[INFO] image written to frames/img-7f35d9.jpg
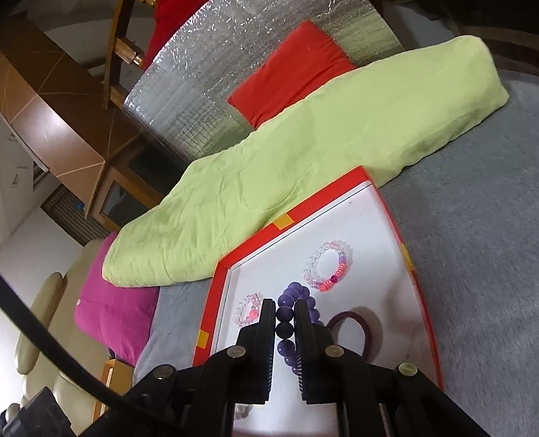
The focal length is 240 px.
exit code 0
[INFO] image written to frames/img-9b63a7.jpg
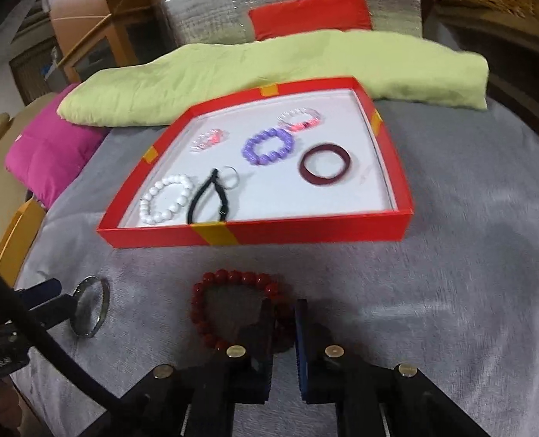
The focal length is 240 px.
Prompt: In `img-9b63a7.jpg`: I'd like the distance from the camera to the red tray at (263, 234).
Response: about 0.152 metres

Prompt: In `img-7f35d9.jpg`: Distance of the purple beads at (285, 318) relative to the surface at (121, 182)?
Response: about 0.980 metres

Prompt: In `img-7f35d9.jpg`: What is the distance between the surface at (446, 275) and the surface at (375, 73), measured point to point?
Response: about 0.274 metres

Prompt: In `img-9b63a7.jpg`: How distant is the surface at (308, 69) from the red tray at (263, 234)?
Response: about 0.305 metres

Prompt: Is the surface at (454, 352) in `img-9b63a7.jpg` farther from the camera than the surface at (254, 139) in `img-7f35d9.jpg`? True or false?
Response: false

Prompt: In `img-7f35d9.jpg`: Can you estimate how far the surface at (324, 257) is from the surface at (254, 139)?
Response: about 0.403 metres

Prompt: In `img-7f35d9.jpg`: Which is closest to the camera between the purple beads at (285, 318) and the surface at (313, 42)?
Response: the purple beads at (285, 318)

